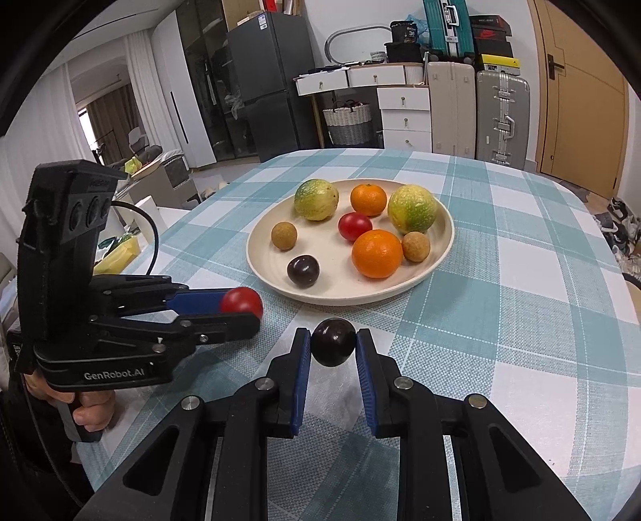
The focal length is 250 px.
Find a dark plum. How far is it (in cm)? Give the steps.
Location: (334, 342)
Edges: (315, 360), (350, 323)
Span in pixels = sqrt((350 - 315)^2 + (360 - 323)^2) = 51 px
Real span ≈ 2.6 cm
Depth = focal length * real span / span in pixels = 250 * 2.6 / 51 = 12.7 cm
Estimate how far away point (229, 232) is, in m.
0.309
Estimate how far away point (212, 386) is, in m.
0.152
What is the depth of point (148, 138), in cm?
229.1
